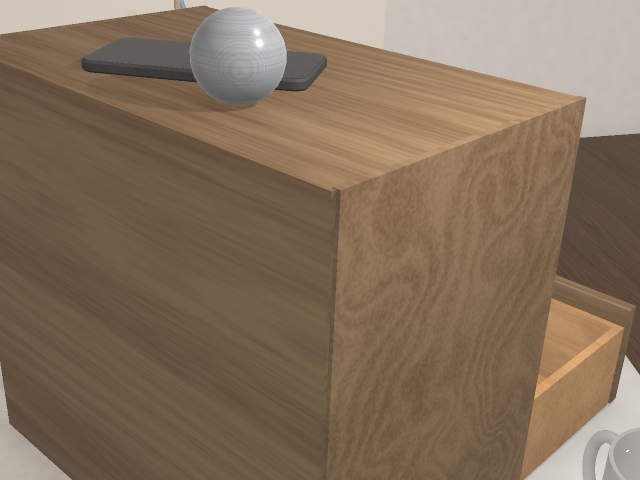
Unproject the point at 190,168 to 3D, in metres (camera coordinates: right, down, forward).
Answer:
(-0.072, -0.040, 0.474)

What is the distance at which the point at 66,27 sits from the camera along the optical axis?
696 mm

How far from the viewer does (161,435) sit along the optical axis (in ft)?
1.932

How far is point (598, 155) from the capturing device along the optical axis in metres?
3.745

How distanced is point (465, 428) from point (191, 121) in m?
0.281

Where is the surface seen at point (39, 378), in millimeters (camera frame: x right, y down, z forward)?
(-231, 114, 707)

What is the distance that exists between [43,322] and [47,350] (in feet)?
0.083

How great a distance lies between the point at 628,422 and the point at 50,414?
0.532 m

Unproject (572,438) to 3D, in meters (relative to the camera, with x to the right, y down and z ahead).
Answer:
(0.235, 0.184, 0.796)

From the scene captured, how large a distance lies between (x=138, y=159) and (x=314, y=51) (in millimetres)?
201

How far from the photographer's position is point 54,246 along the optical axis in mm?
617

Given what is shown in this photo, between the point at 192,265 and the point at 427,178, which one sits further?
the point at 192,265

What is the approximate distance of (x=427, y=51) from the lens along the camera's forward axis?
355.2cm

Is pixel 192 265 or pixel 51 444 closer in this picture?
pixel 192 265

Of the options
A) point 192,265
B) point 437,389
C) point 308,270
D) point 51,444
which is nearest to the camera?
point 308,270

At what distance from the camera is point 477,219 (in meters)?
0.506

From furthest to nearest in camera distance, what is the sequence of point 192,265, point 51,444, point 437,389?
1. point 51,444
2. point 437,389
3. point 192,265

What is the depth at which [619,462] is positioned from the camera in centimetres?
64.4

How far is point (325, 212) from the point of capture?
1.339 feet

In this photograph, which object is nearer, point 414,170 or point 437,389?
point 414,170

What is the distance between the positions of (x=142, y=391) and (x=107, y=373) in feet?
0.142

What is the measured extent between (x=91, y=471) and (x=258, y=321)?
30.0 cm

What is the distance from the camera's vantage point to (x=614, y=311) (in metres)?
0.801
